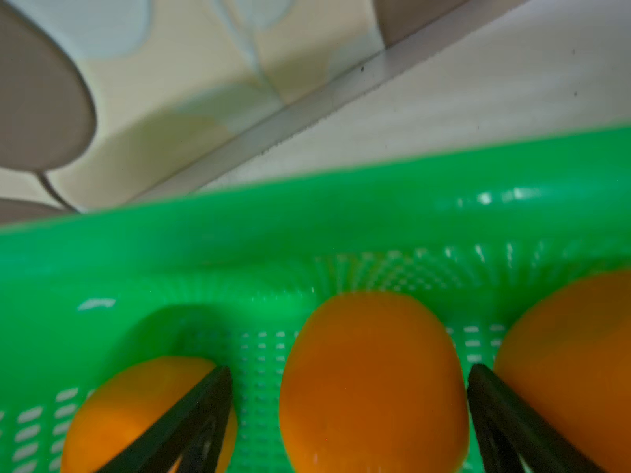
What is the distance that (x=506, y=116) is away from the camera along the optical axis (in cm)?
13.8

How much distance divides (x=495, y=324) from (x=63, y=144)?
26.0 cm

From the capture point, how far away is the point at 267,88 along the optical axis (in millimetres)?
185

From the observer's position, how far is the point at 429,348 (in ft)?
0.297

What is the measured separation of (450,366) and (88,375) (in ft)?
0.605

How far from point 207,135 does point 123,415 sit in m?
0.162

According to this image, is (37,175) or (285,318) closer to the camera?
(285,318)

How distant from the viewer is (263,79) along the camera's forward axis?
17.9 centimetres

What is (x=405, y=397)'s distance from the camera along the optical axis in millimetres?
83

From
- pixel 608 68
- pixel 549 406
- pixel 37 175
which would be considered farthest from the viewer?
pixel 37 175

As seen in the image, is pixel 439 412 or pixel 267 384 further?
pixel 267 384

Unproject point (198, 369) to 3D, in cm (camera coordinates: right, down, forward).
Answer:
(-5.9, 6.4, 14.6)

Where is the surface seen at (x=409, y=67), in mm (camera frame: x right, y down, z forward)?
(64, -107, 171)

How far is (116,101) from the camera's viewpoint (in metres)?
0.164

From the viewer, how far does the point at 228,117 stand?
0.644 ft

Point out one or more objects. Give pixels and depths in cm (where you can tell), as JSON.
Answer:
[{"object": "orange", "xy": [371, 393], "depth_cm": 8.5}, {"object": "basket", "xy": [331, 213]}]

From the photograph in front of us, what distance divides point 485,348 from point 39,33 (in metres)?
0.239

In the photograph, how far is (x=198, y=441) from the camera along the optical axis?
88 mm
